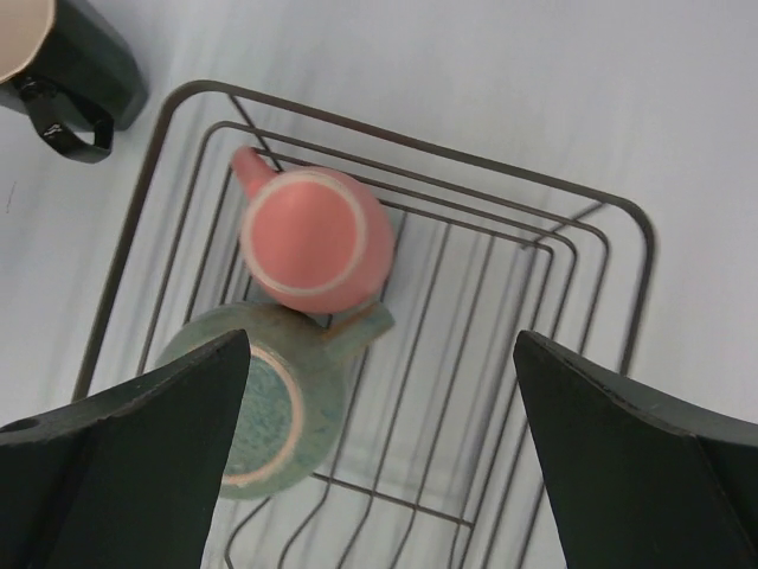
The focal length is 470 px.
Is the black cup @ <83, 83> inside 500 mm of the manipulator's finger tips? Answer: Yes
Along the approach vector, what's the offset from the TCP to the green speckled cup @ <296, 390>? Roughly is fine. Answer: 22 mm
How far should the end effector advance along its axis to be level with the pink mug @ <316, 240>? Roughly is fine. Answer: 67 mm
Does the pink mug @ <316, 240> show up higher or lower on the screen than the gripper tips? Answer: Higher
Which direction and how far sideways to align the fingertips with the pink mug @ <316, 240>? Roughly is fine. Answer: 29 mm left
